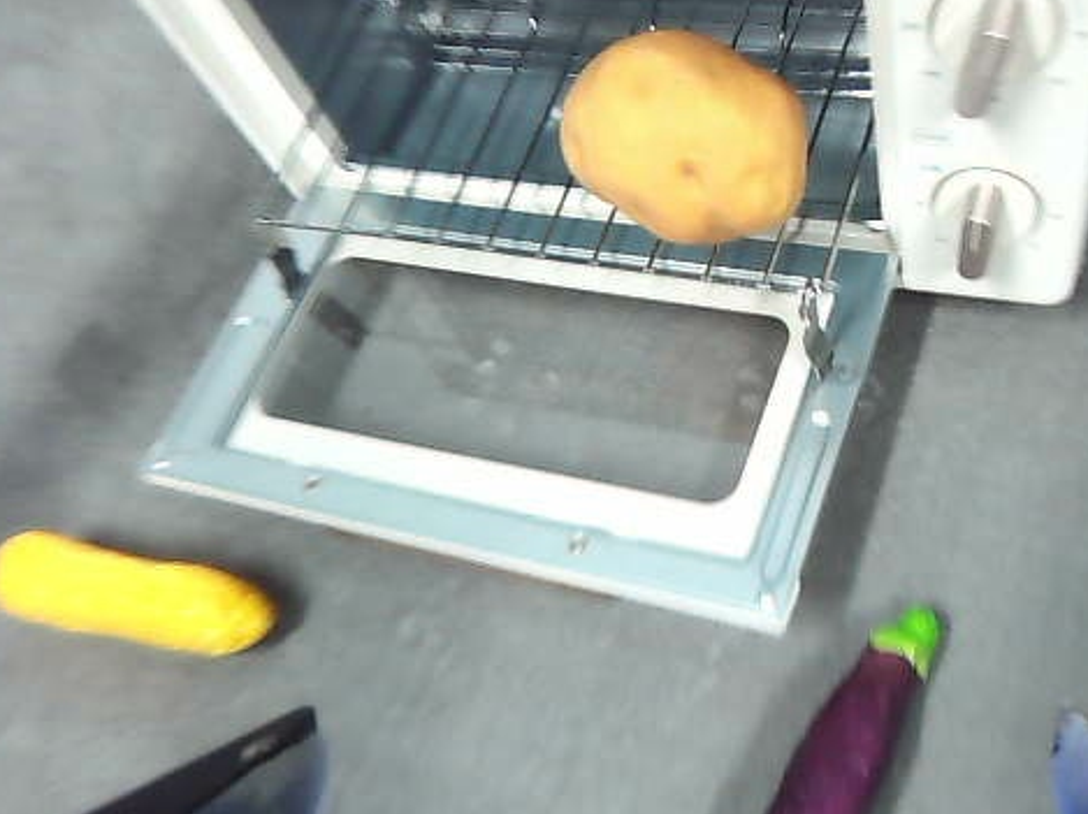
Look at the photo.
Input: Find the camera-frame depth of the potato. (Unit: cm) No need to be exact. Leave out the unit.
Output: 33
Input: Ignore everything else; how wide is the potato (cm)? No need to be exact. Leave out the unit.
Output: 8
